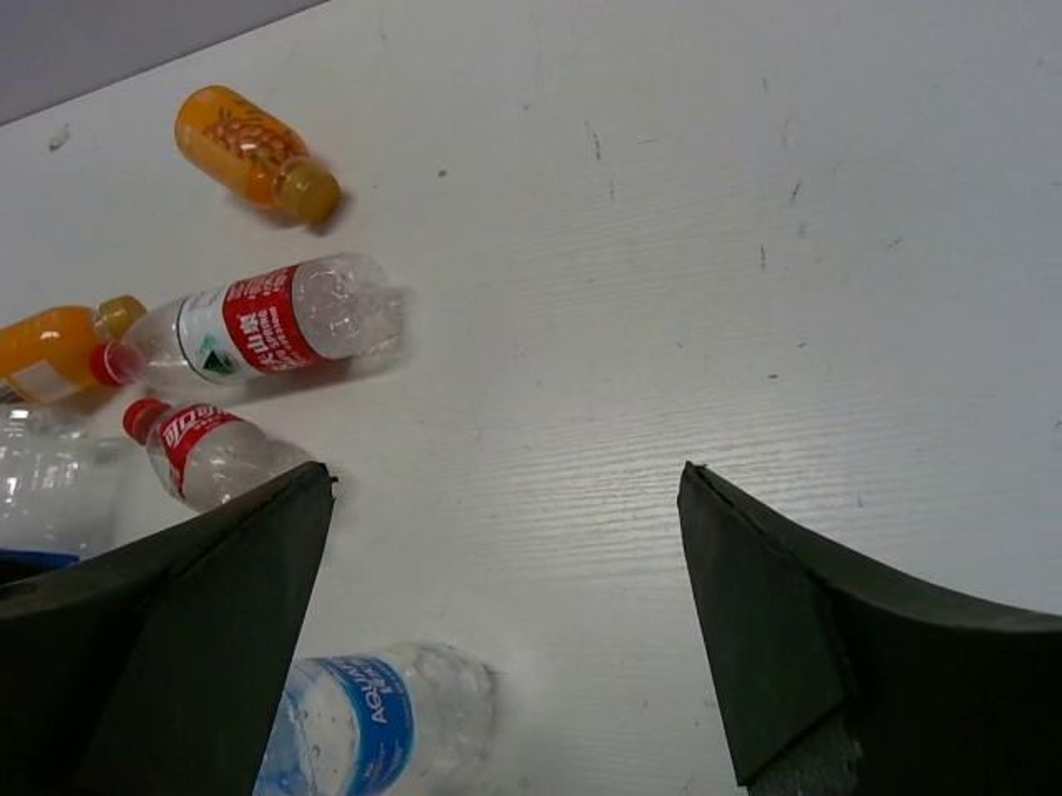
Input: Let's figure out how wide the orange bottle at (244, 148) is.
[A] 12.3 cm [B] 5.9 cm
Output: [B]
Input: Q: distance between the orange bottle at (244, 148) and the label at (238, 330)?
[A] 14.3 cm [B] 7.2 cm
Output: [A]
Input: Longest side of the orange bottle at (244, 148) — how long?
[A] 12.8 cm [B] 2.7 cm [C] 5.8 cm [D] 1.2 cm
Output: [A]
